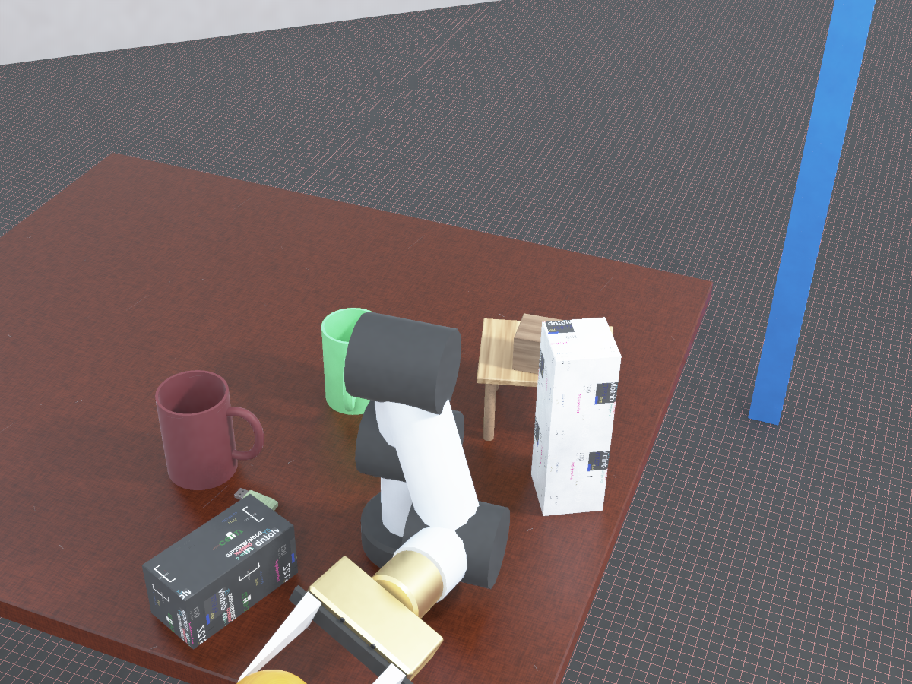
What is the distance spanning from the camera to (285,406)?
1.426m

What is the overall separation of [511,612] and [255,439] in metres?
0.332

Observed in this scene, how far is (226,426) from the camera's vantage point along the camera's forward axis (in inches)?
50.70

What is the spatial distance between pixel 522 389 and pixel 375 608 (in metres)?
0.478

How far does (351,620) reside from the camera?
1019 millimetres

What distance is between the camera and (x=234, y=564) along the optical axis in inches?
44.69

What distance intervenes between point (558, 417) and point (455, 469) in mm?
146

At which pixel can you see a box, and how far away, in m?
(574, 414), 1.208 m

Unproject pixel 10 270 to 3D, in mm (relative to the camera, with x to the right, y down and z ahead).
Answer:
(-604, -96, 1647)

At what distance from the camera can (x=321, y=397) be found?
1.442 m

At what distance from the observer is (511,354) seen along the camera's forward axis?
1359 millimetres

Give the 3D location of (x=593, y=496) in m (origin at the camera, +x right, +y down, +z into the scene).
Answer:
(0.144, 0.163, 1.281)

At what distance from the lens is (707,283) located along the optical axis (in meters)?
1.650

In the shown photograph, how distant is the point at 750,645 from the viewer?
2.094 meters

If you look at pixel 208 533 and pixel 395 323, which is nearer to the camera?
pixel 395 323

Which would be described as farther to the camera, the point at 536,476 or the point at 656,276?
the point at 656,276

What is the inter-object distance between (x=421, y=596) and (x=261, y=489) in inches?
12.48
